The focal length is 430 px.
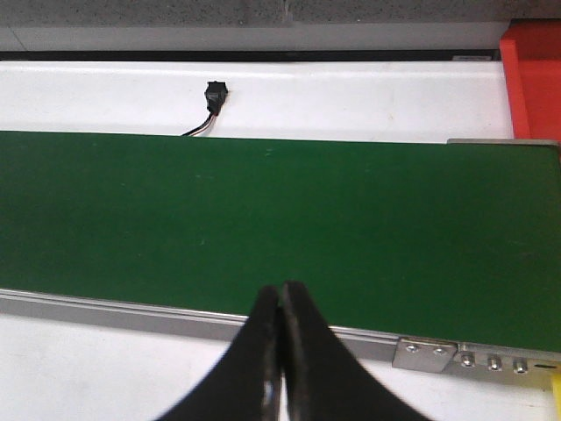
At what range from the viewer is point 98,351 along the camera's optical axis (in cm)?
35.1

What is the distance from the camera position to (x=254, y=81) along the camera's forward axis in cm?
49.9

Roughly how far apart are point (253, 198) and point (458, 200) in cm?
14.6

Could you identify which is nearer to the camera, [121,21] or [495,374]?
[495,374]

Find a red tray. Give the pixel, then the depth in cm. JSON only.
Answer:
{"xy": [535, 79], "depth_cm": 43.8}

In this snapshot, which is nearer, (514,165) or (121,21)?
(514,165)

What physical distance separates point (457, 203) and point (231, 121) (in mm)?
257

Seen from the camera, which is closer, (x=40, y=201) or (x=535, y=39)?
(x=40, y=201)

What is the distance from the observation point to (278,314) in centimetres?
9.6

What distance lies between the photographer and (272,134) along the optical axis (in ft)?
1.48

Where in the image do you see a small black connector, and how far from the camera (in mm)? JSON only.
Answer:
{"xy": [215, 93], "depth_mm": 477}

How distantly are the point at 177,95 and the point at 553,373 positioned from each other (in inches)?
17.16

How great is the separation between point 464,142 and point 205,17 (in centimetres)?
30.3

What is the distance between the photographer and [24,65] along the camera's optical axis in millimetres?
578

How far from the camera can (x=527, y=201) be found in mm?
295

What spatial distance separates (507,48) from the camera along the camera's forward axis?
43.1cm

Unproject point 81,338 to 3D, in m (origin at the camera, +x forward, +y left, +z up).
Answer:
(0.360, 0.162, -0.114)

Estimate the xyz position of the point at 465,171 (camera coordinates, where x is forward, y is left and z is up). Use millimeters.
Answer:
(313, -135, 21)

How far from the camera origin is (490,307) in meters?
0.26
